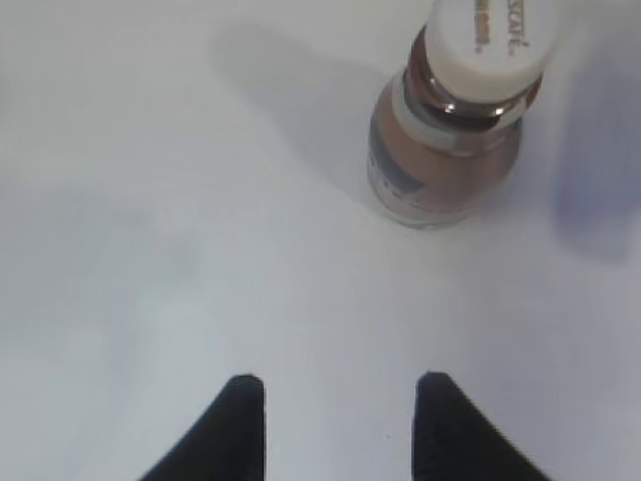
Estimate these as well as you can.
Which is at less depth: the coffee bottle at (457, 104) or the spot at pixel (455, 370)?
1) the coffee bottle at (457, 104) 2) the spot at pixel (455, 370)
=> 1
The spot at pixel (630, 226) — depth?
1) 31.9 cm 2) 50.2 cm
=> 1
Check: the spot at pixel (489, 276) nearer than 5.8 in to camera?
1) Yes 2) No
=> 2
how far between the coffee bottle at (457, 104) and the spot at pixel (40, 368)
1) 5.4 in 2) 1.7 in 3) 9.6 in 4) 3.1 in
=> 3
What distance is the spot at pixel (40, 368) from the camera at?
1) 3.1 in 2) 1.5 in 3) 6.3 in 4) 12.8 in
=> 4
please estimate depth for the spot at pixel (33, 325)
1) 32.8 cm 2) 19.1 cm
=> 1
